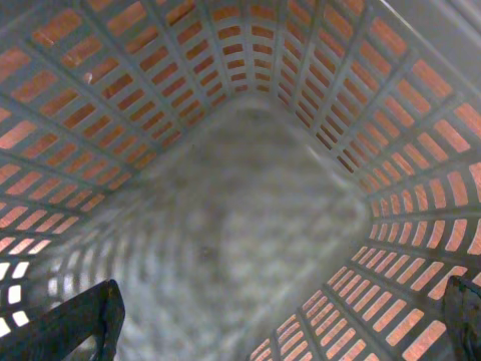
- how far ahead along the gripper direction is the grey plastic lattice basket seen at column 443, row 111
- Approximately 4.7 in
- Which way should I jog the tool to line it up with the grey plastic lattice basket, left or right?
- Right
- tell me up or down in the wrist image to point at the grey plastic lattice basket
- Up
